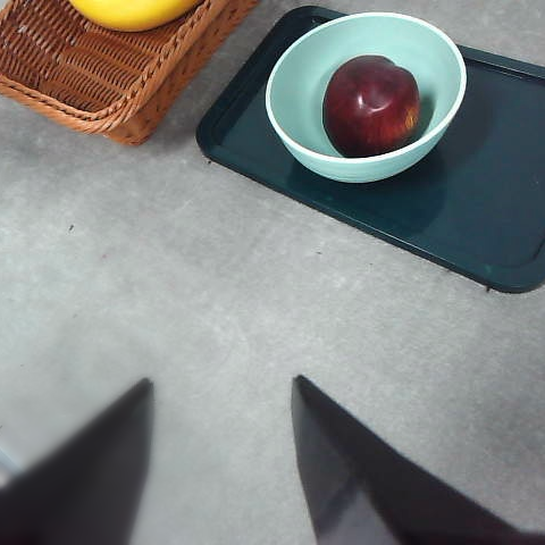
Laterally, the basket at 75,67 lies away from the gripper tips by 13.3 centimetres left.
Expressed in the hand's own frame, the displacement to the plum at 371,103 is 9.2 centimetres right, 5.4 centimetres up and 22.5 centimetres forward.
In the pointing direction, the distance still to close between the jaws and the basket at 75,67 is 40.5 centimetres.
